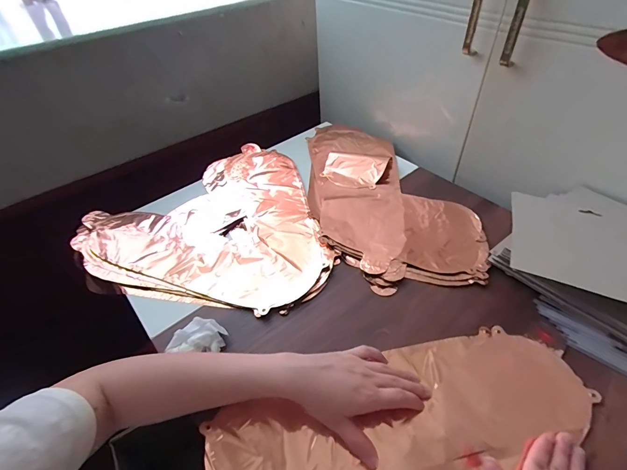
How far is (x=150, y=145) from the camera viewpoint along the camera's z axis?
1027mm

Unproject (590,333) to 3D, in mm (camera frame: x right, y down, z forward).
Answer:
(344, 123, 415)

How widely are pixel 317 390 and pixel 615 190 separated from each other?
0.534 metres

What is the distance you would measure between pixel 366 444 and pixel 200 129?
101.7 centimetres

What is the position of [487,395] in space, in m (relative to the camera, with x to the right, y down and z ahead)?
(0.196, 0.181, 0.377)

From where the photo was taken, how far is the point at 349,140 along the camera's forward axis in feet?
2.562

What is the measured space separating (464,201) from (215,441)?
1.785 feet

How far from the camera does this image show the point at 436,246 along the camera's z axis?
52.6 centimetres

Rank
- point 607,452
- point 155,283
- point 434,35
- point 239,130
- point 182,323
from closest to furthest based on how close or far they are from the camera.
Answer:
point 607,452, point 182,323, point 155,283, point 239,130, point 434,35

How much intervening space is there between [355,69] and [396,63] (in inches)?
5.55

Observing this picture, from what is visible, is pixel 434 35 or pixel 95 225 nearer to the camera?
pixel 95 225

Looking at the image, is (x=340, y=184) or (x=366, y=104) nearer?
(x=340, y=184)

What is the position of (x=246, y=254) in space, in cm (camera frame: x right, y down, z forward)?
(-10.8, 3.1, 54.0)

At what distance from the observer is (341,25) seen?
880 millimetres

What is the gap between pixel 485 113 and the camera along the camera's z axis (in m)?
0.581

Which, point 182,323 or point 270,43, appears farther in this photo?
point 270,43

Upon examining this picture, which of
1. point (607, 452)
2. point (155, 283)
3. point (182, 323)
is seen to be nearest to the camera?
point (607, 452)

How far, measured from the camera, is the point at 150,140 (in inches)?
39.43

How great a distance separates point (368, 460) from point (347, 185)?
0.452 m

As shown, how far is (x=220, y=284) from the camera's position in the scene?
48.7cm

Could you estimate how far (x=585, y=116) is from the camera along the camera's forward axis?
498 millimetres

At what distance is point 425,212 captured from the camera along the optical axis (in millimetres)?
590

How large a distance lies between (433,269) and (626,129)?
33.4 centimetres
